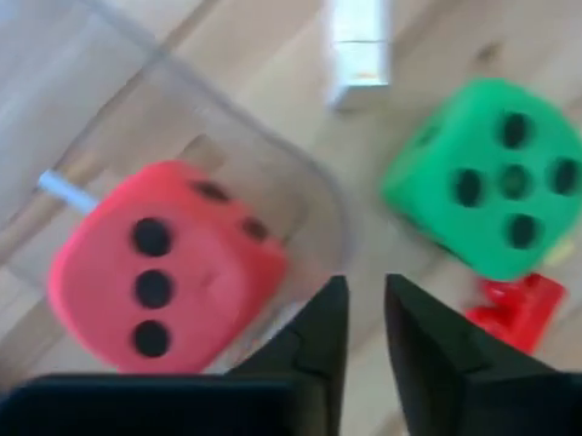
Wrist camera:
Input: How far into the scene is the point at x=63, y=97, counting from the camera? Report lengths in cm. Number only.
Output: 24.3
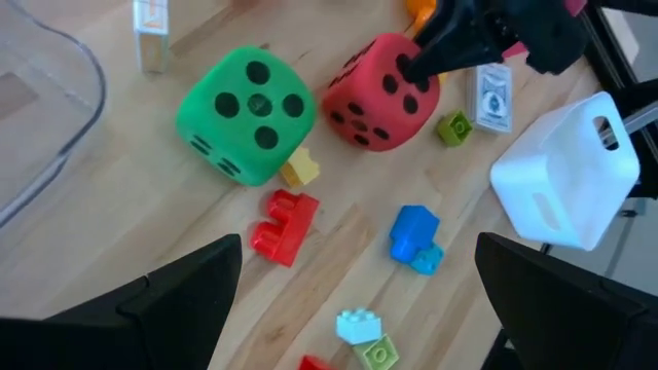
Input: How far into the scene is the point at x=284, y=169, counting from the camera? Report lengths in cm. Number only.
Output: 30.1
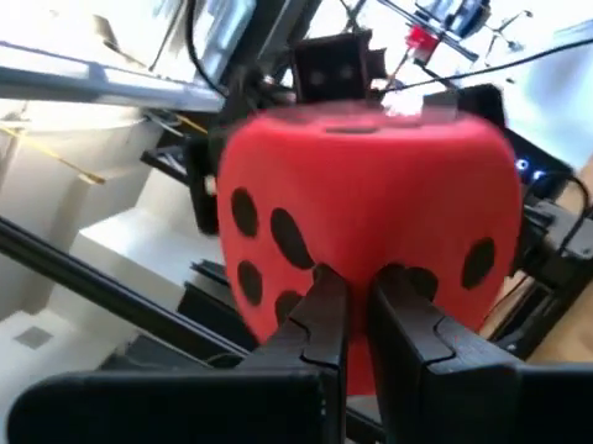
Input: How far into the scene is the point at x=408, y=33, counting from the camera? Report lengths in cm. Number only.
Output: 382.9
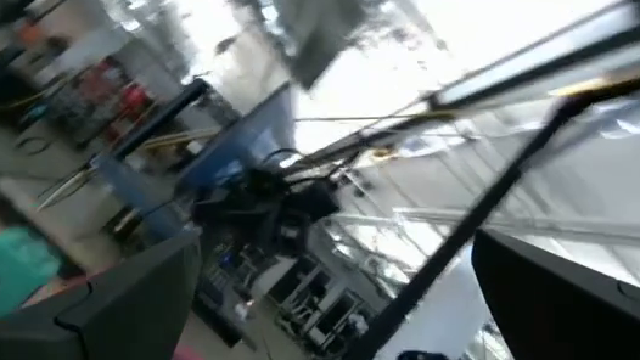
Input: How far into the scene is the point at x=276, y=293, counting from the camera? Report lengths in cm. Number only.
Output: 490.8
